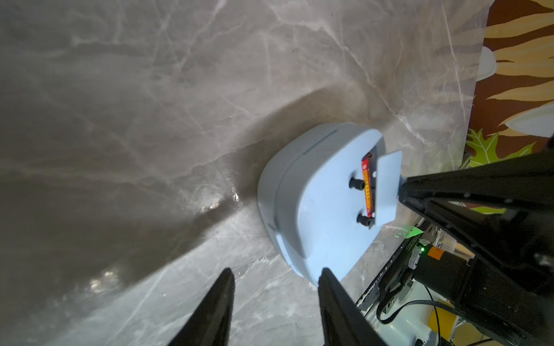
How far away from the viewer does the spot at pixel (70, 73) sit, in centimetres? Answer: About 6.8 cm from the camera.
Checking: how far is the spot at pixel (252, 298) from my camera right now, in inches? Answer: Roughly 5.7 in from the viewpoint.
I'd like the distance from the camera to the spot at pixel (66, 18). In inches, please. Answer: Roughly 2.6 in.
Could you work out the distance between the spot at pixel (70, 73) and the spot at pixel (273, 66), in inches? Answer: They're about 3.5 in apart.
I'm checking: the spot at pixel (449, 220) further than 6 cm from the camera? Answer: Yep
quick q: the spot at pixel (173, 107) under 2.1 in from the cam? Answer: Nope
